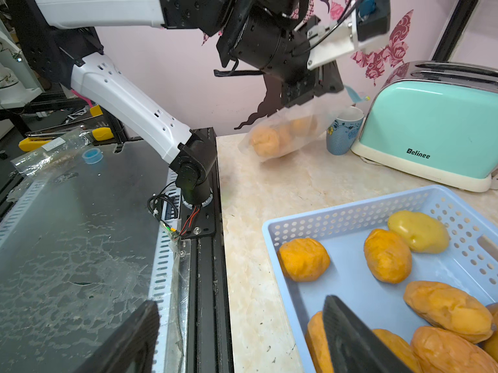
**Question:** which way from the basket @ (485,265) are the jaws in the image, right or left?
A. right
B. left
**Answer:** B.

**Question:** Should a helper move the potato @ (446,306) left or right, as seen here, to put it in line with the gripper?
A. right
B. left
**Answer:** B.

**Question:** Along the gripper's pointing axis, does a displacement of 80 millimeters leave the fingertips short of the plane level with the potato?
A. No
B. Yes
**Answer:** B.

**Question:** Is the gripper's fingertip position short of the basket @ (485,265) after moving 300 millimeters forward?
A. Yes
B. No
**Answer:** B.

